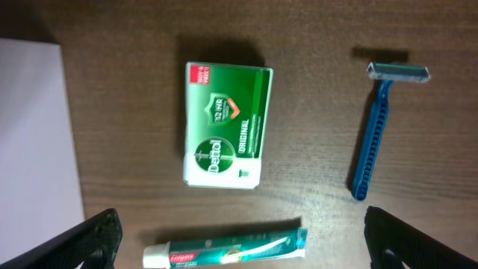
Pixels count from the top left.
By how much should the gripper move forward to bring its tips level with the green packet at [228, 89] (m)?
0.083
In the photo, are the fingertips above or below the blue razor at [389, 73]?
below
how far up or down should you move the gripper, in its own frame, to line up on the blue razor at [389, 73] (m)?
up: 0.040
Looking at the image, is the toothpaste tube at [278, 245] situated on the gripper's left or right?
right
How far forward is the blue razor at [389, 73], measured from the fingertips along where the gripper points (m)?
0.098
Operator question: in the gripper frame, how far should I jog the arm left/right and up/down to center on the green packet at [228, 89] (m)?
left: 0.006 / up: 0.032
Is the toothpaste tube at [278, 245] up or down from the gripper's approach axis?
down
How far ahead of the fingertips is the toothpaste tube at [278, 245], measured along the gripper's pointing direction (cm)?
8.4
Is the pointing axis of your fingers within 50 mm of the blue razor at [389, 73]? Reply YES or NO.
NO
